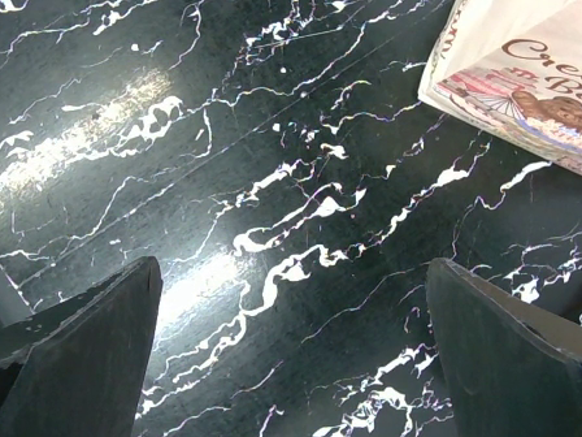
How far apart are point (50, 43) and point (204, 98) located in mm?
137

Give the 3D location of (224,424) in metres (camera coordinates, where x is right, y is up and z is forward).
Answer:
(-0.057, -0.175, 0.438)

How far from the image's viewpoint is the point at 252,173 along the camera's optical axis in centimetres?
43.2

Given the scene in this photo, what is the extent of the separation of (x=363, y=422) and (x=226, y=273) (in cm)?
17.4

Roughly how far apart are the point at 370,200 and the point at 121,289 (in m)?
0.337

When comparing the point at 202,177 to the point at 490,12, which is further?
the point at 202,177

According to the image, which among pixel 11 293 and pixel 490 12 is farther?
pixel 11 293

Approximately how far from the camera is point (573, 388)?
71 mm

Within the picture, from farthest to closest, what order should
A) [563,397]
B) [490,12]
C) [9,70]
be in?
[9,70]
[490,12]
[563,397]

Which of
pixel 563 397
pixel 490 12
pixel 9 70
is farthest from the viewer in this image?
pixel 9 70

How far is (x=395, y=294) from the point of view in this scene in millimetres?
439

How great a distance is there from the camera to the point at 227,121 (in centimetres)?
43.0

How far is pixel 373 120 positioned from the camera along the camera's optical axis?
1.423 ft

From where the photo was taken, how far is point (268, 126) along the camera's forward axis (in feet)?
1.414

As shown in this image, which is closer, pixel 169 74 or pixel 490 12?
pixel 490 12

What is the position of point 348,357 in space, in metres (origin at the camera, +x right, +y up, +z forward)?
(0.050, -0.119, 0.439)

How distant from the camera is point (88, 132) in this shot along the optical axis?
427 millimetres

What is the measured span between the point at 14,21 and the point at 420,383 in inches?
18.17

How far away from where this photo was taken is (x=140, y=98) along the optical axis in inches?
16.81

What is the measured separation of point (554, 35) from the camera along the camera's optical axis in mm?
232

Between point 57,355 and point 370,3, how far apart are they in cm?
41.6

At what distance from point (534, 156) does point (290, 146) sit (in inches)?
8.42

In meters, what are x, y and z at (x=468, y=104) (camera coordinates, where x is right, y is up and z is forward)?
(0.136, 0.087, 0.385)
